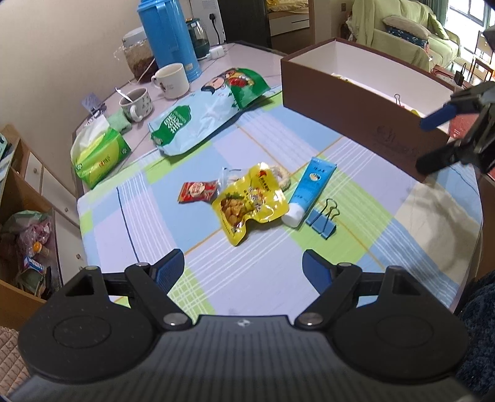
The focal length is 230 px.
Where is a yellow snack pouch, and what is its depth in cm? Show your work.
Location: (256, 197)
Edge pixels: (220, 221), (278, 184)
Size in the image = sqrt((278 - 220)**2 + (221 - 184)**2) = 69 px
Actual size ~ 10.1 cm
Depth = focal length * actual size / size in the image = 230 * 10.1 / 69 = 33.7 cm
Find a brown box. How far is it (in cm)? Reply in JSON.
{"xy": [368, 117], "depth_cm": 33.7}
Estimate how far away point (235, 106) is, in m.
0.464
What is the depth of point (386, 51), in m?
1.377
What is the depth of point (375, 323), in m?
0.051
